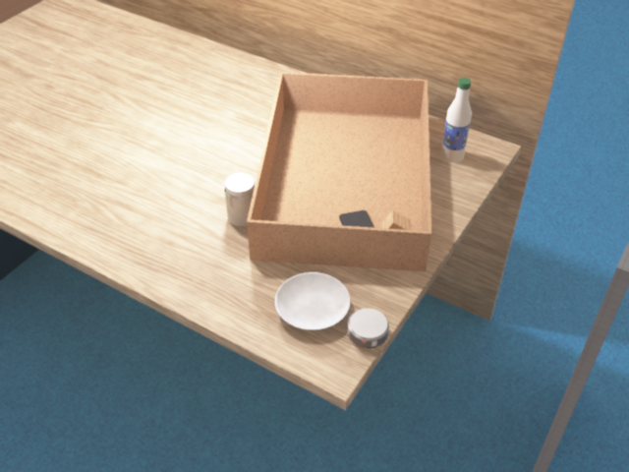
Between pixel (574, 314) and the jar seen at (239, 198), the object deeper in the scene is pixel (574, 314).
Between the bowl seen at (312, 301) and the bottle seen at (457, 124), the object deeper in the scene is the bottle.
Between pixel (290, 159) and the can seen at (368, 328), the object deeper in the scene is pixel (290, 159).
